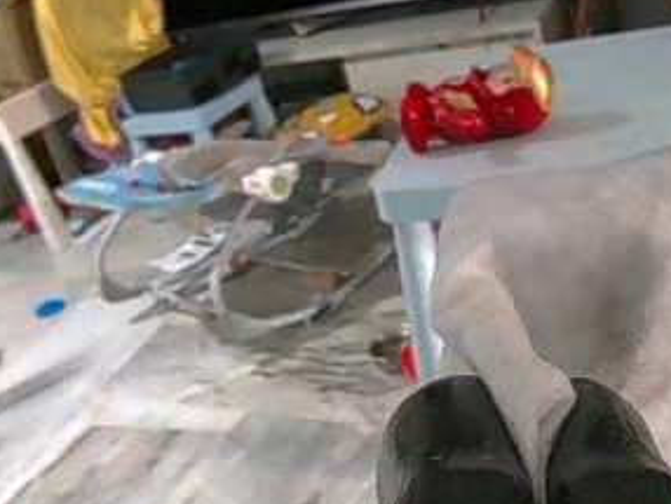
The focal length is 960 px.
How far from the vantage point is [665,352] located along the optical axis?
0.117 metres

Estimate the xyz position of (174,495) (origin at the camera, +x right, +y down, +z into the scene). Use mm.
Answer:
(-238, 365, 1418)

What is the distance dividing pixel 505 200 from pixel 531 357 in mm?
33

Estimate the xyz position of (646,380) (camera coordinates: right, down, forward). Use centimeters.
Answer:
(3.9, 1.6, 11.6)

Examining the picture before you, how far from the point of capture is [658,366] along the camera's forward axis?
117 millimetres

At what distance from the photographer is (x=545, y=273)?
0.374ft

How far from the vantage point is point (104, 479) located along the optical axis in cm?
150.2

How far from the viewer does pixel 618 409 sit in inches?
3.15

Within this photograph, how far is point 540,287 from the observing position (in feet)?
0.372

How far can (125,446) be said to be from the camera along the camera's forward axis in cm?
156.6

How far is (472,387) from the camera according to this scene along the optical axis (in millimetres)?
87

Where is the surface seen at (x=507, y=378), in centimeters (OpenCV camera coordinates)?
(1.6, 1.2, 8.6)

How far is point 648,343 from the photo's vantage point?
0.117 meters
